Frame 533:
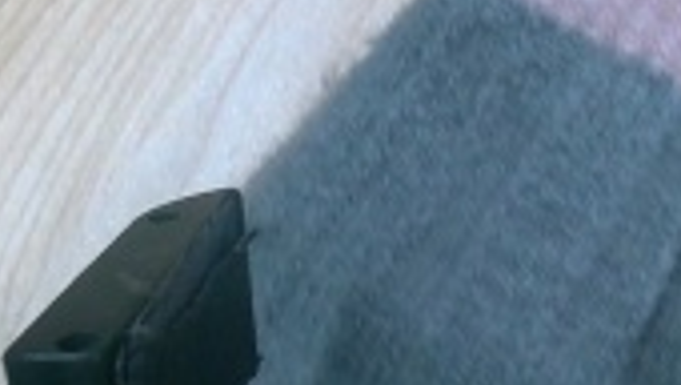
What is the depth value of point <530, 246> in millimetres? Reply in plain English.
The distance from the camera to point <530, 246> is 126 mm.
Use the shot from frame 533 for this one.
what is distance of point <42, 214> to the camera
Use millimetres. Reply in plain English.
The distance between the lens and point <42, 214> is 153 mm.
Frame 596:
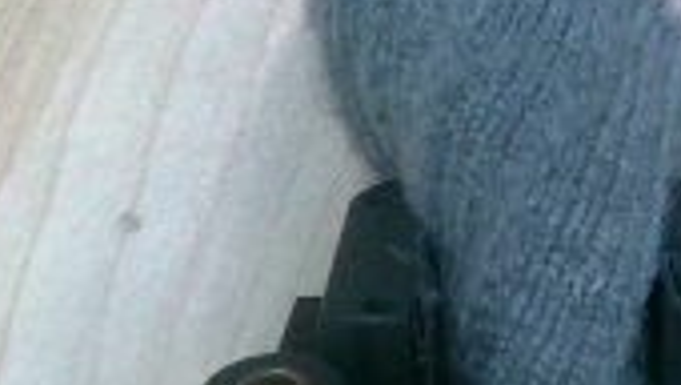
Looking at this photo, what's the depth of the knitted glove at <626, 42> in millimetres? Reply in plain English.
In this image, the depth of the knitted glove at <626, 42> is roughly 78 mm.
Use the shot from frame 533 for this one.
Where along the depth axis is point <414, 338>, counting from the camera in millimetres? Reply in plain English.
The camera is separated from point <414, 338> by 125 mm.
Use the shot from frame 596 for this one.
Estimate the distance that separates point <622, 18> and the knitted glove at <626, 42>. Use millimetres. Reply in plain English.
In the real scene, point <622, 18> and the knitted glove at <626, 42> are separated by 2 mm, point to point.
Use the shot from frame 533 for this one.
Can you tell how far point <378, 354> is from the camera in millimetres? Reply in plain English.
As far as I can tell, point <378, 354> is 125 mm from the camera.
